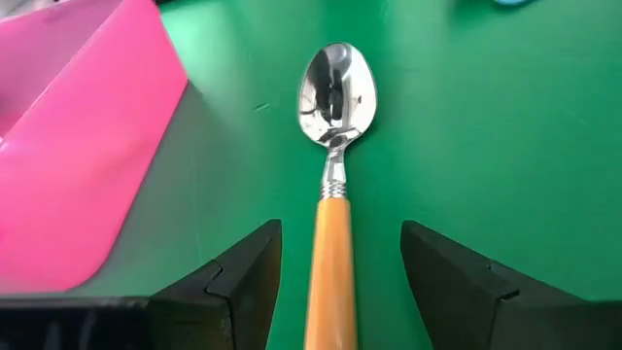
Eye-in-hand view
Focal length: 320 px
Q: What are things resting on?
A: They are resting on a plain green surface.
Q: In gripper-forward terms, how far away is the orange-handled spoon at pixel (333, 194) from the tips, in meters? Answer in JSON.
A: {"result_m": 0.02}
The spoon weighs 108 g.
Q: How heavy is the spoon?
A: 108 g
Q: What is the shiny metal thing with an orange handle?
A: A spoon
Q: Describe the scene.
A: A spoon with a shiny metal bowl and an orange handle lies on a green surface, between two black gripper fingers. A bright pink object is partly in view on the left. A bit of something blue shows at the top edge, towards the right.
Q: For a student exercise: find the displacement, in the gripper frame, from the fingertips to the pink tray at pixel (67, 146). Measure in meters. Answer in JSON. Count left and down and forward as positive.
A: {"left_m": 0.12, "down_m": -0.02, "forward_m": 0.04}
